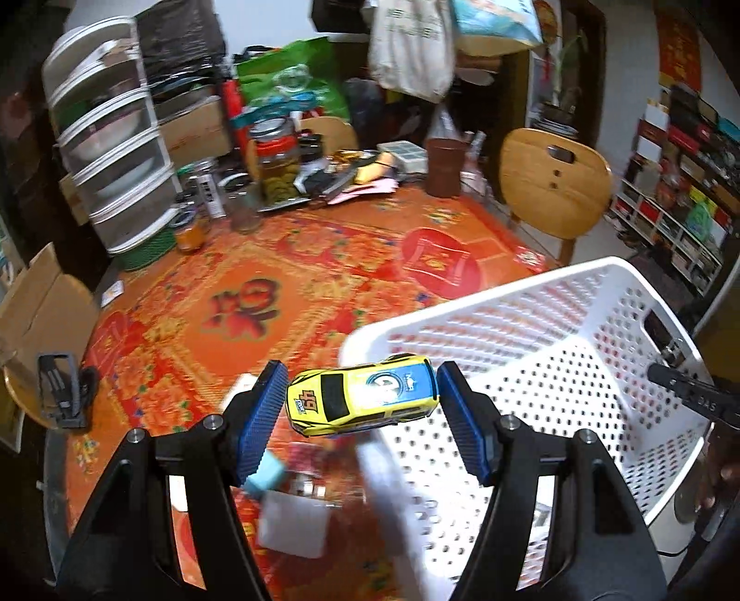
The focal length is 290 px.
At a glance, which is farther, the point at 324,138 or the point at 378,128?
the point at 378,128

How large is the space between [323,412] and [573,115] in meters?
2.480

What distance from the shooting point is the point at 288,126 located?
53.6 centimetres

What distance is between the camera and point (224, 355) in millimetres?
341

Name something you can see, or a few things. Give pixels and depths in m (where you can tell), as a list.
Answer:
- brown cup (443,167): 0.531 m
- yellow toy car (362,396): 0.103 m
- light blue block (266,476): 0.203 m
- drawer tower (110,138)
- white perforated basket (577,351): 0.269 m

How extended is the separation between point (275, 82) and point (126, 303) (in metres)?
0.900

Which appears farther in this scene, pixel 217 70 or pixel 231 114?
pixel 231 114

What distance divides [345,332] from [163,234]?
19.74 inches

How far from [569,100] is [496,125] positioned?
1.598 metres

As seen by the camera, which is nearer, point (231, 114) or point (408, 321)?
point (408, 321)

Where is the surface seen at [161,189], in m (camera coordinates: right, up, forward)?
(-0.452, 0.231, 0.497)

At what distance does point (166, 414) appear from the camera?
27.8cm

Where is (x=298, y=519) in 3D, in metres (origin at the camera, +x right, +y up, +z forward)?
(-0.051, -0.185, 0.172)

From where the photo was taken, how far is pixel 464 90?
827mm

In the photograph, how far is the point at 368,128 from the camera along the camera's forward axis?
104.6cm

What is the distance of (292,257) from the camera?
472 mm

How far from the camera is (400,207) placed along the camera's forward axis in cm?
55.4

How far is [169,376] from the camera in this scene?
320 millimetres
